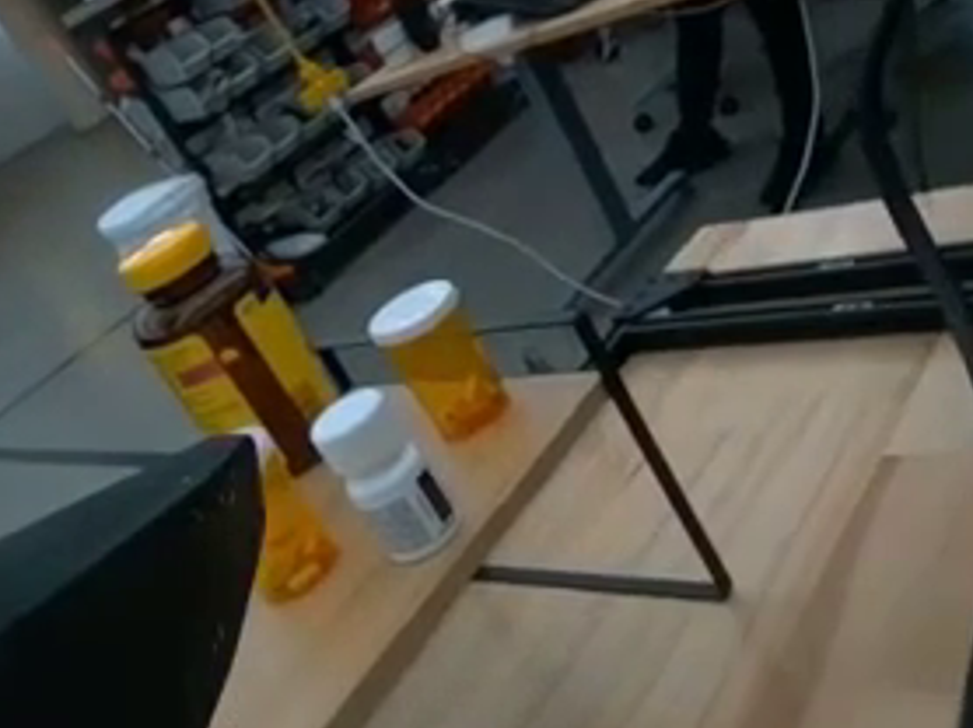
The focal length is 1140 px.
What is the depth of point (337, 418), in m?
0.46
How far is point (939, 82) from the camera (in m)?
3.30
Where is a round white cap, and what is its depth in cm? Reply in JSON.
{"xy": [421, 306], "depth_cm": 53.7}
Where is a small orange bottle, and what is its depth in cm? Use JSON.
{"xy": [299, 558], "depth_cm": 49.2}
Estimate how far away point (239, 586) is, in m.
0.10
